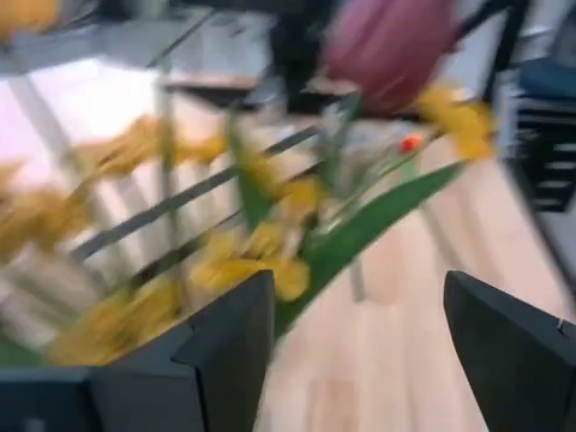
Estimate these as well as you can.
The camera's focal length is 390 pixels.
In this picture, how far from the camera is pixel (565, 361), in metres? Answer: Depth: 0.056 metres.
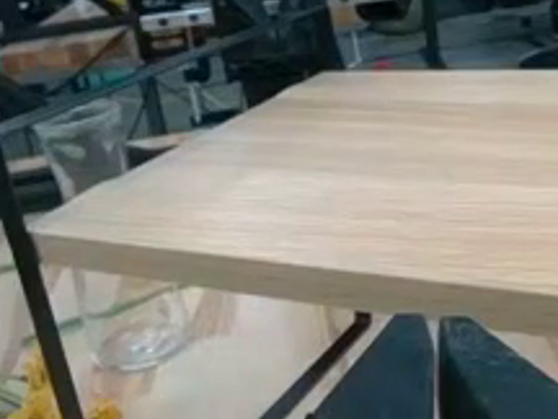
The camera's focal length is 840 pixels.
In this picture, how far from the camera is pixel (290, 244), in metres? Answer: Depth: 0.237 metres.
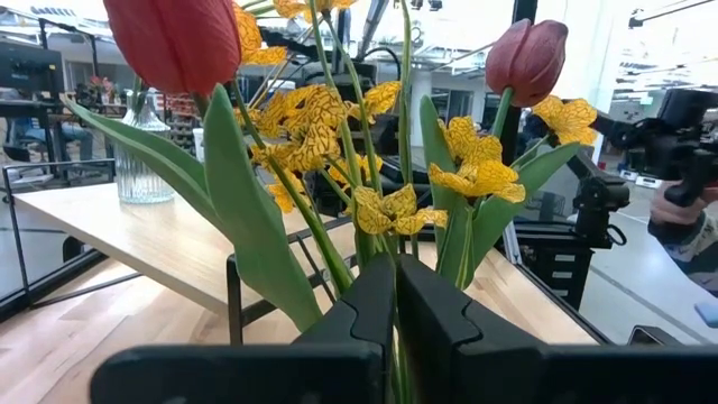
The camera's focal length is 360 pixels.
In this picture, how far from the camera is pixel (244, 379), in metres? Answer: Depth: 0.035 metres.
